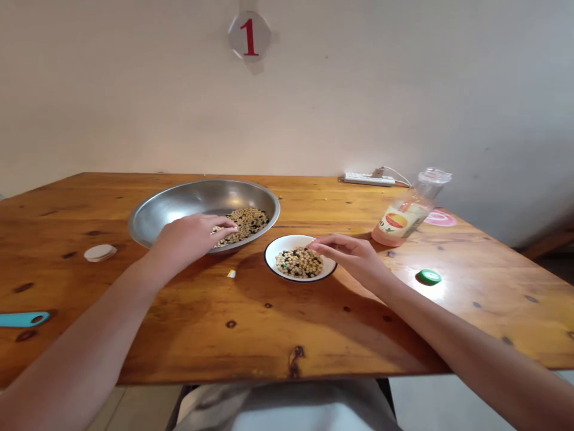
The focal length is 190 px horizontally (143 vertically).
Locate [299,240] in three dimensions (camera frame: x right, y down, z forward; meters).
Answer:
(0.022, 0.059, 0.340)

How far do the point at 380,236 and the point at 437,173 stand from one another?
0.558 feet

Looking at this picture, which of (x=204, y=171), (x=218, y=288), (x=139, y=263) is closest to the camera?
(x=139, y=263)

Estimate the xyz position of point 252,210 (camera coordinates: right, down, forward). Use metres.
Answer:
(-0.077, -0.015, 0.413)

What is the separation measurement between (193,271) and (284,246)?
16.0 cm

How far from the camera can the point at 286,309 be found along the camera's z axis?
25.6 cm

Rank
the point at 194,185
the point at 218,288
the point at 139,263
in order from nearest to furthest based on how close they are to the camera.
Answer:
the point at 139,263, the point at 218,288, the point at 194,185

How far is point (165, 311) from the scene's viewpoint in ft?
0.787

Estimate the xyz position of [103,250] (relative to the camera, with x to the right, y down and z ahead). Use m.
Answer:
(-0.323, 0.082, 0.314)

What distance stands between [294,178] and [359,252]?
50.5 cm

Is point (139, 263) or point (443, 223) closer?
point (139, 263)

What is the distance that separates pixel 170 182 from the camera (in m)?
0.606

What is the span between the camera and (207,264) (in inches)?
12.30

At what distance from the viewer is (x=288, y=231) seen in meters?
0.408

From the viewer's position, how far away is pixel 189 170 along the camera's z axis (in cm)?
67.3

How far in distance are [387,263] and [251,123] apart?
66.7 centimetres

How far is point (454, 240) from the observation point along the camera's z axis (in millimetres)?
414

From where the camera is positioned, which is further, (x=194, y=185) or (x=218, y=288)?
(x=194, y=185)

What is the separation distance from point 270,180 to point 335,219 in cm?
32.0

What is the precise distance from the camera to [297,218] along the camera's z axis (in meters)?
0.463

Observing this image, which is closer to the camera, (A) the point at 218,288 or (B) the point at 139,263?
(B) the point at 139,263

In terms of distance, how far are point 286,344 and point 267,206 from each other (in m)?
0.276

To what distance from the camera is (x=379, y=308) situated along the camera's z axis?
267 mm
